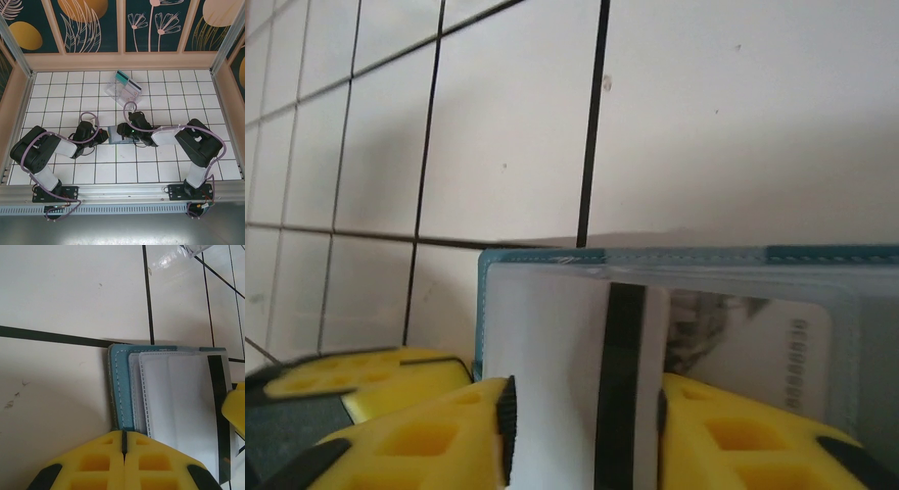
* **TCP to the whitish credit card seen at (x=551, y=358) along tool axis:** 1.7 cm
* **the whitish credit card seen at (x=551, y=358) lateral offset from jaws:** left 0.7 cm
